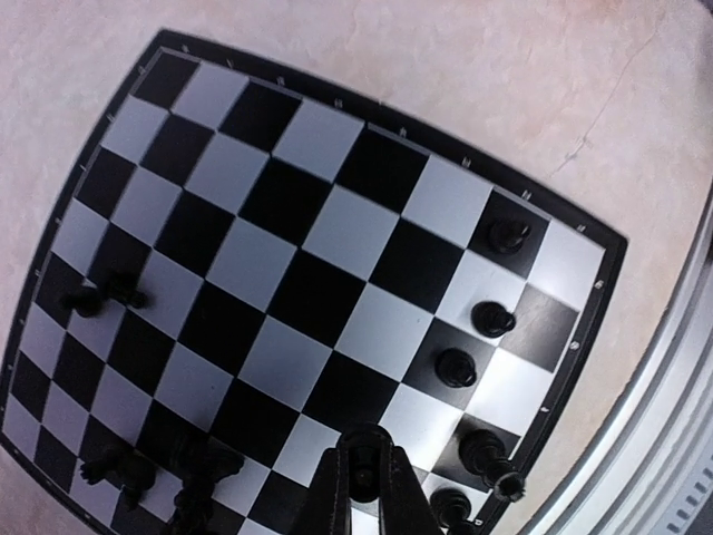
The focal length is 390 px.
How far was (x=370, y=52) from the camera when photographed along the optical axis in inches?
7.57

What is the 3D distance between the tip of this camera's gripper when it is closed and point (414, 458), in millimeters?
75

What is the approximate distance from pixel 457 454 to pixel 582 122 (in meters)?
0.186

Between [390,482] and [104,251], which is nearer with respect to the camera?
[390,482]

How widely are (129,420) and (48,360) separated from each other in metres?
0.062

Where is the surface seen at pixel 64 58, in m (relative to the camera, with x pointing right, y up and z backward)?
(-0.212, 0.151, -0.200)

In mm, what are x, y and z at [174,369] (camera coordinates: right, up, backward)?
(-84, -46, -163)

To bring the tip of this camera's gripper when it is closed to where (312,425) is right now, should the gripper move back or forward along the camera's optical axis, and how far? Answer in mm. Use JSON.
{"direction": "forward", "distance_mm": 65}

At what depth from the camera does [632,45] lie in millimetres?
192

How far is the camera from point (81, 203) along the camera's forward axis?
0.171m

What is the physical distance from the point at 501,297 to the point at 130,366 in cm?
17.4

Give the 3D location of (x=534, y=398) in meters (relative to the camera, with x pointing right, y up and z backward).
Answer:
(0.079, -0.059, -0.158)

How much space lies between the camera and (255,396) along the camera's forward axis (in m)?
0.161

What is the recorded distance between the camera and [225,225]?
168mm

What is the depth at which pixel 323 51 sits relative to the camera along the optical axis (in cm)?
19.3

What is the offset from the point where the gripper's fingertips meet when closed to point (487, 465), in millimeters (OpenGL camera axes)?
(49, -26, -40)

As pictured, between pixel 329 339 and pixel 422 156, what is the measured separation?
0.294 feet

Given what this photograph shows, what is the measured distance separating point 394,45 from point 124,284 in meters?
0.187

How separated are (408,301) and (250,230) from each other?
0.075 m

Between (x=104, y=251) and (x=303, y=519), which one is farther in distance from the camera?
(x=104, y=251)

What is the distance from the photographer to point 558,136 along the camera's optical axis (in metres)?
0.186

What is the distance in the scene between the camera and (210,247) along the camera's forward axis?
0.167 metres

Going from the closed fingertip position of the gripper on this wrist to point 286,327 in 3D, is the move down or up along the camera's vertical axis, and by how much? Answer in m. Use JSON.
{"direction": "up", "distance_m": 0.026}

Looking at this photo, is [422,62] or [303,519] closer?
[303,519]

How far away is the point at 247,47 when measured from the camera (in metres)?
0.195
